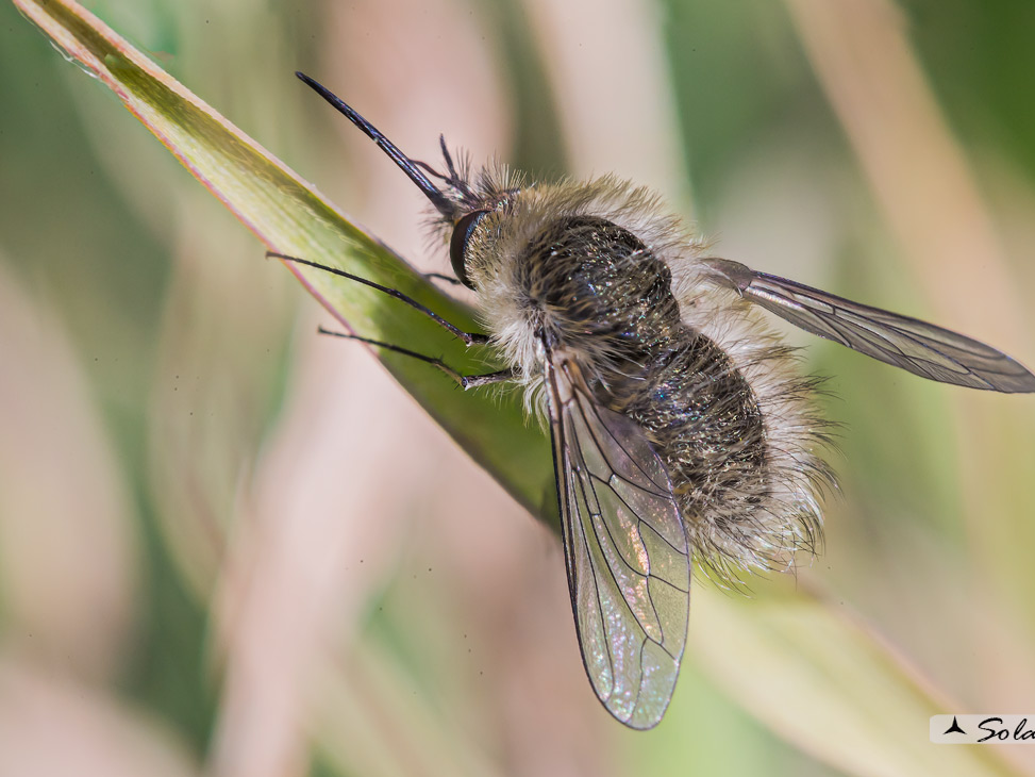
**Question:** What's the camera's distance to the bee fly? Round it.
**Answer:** 2 cm

